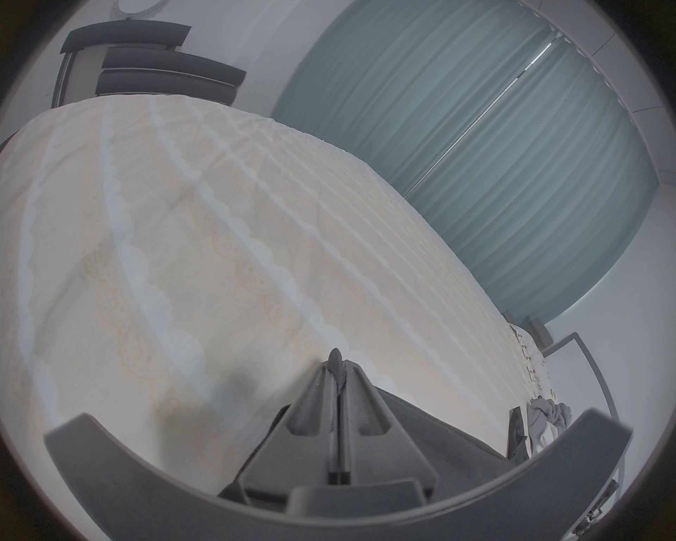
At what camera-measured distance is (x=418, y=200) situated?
4.141 ft

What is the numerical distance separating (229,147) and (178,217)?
18.2 cm

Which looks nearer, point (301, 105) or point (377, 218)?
point (377, 218)

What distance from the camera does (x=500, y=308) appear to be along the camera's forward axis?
1.250 meters

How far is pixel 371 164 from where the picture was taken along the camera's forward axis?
4.318 feet

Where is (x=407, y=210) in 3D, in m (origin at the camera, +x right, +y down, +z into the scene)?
(0.311, -0.268, 0.760)

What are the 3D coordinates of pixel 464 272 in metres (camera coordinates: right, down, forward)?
(0.626, 0.007, 0.790)

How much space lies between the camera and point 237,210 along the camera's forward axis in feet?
0.483

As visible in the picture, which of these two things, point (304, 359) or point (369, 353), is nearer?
point (304, 359)

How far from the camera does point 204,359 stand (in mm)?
72

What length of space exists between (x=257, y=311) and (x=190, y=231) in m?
0.075

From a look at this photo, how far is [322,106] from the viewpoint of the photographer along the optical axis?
128.4cm

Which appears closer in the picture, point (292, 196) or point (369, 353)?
point (369, 353)

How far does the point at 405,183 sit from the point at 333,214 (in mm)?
1268

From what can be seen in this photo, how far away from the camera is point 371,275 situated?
0.704ft

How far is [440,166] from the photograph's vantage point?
1.097 m

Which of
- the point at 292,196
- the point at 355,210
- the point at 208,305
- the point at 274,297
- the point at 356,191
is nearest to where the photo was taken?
the point at 208,305

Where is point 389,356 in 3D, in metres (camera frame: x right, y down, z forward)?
(0.046, 0.075, 0.148)

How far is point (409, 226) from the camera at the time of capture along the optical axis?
0.551 m

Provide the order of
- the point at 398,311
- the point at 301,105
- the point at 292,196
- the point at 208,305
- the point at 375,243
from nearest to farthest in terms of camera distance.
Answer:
1. the point at 208,305
2. the point at 398,311
3. the point at 292,196
4. the point at 375,243
5. the point at 301,105

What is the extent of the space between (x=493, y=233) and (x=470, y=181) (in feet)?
1.369

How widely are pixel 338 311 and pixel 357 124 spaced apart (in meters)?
1.639

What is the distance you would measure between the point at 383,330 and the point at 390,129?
5.031 ft
